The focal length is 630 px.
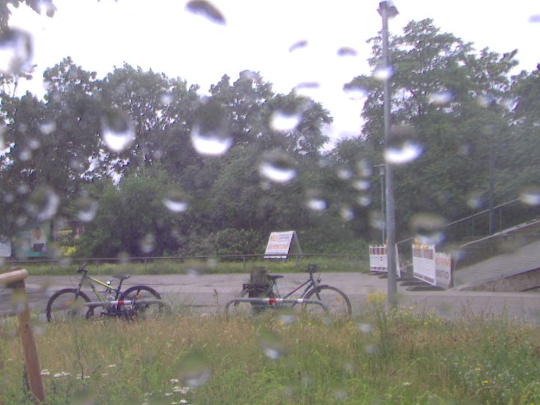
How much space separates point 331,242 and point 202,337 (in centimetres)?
3411

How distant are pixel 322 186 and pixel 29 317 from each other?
39454 mm

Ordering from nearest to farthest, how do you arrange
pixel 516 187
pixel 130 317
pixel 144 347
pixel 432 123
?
pixel 144 347, pixel 130 317, pixel 516 187, pixel 432 123

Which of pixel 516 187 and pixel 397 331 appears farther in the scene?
pixel 516 187

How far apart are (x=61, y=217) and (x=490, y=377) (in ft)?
161

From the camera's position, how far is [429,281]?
1761 cm

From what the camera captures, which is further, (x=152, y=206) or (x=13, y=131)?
(x=13, y=131)

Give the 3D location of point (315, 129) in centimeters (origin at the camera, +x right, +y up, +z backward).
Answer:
(293, 485, -4598)

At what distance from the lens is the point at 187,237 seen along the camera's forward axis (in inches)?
1699

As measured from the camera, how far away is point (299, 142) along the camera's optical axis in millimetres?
49875

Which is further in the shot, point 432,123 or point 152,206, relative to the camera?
point 432,123

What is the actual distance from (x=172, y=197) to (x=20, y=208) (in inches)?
457

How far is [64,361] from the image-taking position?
5980 mm

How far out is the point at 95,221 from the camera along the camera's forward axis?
41515 mm

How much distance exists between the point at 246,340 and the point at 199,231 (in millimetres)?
37273

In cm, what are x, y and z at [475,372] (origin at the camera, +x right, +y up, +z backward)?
(151, -124, -503)

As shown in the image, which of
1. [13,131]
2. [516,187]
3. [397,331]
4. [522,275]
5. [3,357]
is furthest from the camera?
[13,131]

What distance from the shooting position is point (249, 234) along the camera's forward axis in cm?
4063

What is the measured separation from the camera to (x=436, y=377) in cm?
576

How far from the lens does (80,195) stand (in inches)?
1913

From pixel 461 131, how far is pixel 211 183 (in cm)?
1713

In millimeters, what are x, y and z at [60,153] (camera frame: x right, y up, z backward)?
(-16415, 3861, -47955)

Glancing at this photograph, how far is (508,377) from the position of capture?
5.29m
